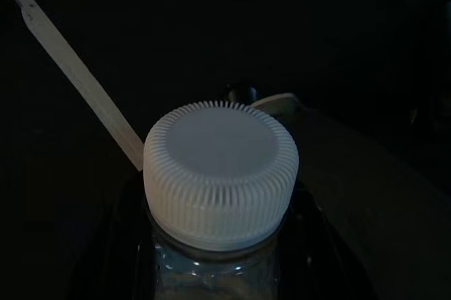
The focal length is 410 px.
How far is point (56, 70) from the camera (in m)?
0.596
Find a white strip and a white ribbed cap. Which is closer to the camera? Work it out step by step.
White strip: at (36, 19), depth: about 57.8 cm
White ribbed cap: at (221, 161), depth: about 7.1 cm
Depths: 7.1 < 57.8
Answer: white ribbed cap
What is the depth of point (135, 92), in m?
0.600
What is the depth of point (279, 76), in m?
0.577
